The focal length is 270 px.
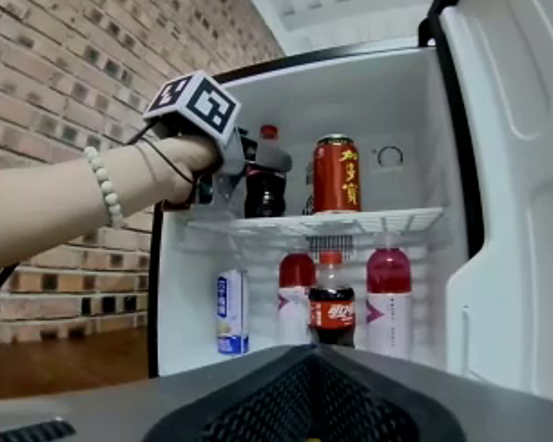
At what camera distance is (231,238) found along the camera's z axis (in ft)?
1.65

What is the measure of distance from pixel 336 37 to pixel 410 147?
204.9 centimetres

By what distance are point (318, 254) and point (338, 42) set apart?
2.21 m

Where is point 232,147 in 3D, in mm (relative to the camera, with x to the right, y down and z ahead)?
(-51, -84, 310)

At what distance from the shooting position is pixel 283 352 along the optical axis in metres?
0.10

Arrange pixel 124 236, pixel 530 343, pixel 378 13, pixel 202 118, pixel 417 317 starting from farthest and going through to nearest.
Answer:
pixel 378 13, pixel 124 236, pixel 417 317, pixel 202 118, pixel 530 343

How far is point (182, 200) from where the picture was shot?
30.3 cm

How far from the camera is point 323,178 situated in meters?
0.36

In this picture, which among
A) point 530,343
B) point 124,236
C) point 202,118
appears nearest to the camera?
point 530,343

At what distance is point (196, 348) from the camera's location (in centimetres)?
40.4

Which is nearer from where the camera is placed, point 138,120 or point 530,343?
point 530,343

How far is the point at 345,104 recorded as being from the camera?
0.39 metres

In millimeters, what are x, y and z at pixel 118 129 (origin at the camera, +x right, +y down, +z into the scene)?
(-465, -261, 742)

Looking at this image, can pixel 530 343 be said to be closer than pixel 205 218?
Yes

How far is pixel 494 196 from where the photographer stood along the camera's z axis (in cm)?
15.5

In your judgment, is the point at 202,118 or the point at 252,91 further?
the point at 252,91

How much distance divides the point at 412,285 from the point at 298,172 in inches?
11.78

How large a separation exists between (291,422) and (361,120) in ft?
1.44

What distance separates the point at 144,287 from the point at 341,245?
25.37 inches

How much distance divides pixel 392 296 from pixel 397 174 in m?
0.23

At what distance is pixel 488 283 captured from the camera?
14.5 cm

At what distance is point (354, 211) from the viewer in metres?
0.34

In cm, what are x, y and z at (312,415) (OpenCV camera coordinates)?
(1.3, 8.0, 9.9)
